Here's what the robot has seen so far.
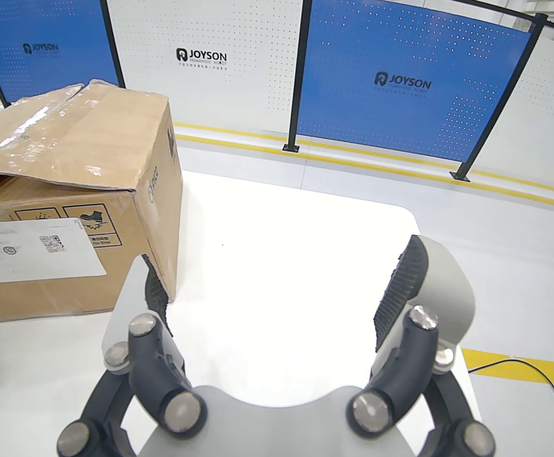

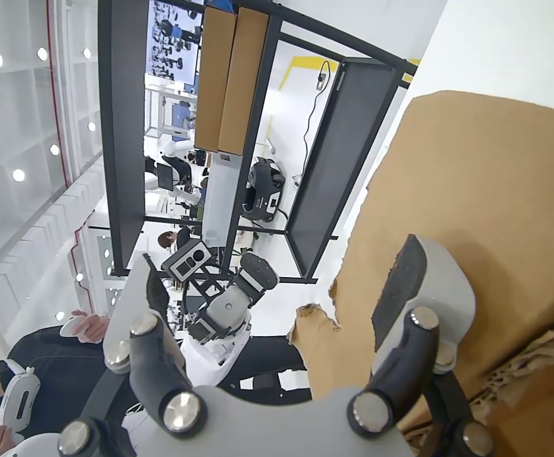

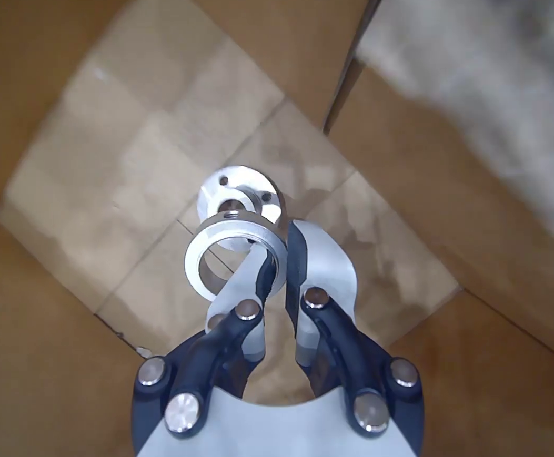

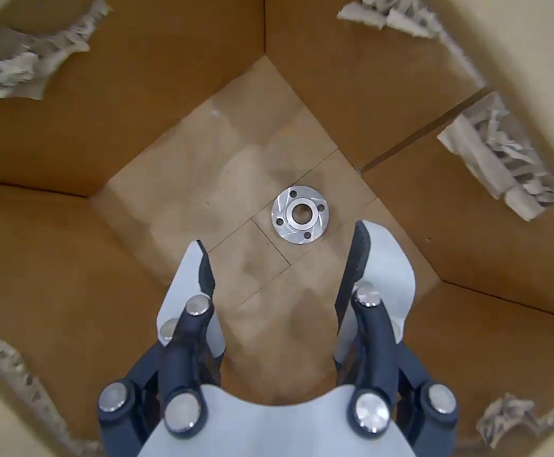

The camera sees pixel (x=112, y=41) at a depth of 0.14m.
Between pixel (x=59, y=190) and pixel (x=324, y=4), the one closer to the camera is pixel (x=324, y=4).
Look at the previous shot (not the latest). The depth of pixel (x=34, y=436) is 0.14m.
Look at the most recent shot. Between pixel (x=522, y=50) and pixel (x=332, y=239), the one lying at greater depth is pixel (x=332, y=239).
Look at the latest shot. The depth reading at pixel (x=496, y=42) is 0.09m.
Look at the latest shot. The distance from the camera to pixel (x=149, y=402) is 0.07m.
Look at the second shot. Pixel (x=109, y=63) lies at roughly 0.50m from the camera.
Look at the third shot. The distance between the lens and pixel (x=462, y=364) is 0.14m.
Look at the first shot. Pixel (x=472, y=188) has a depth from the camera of 1.97m.
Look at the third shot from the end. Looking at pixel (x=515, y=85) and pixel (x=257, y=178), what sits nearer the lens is pixel (x=515, y=85).
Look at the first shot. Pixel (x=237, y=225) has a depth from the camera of 0.45m.
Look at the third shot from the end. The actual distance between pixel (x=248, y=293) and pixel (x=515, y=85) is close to 0.37m.
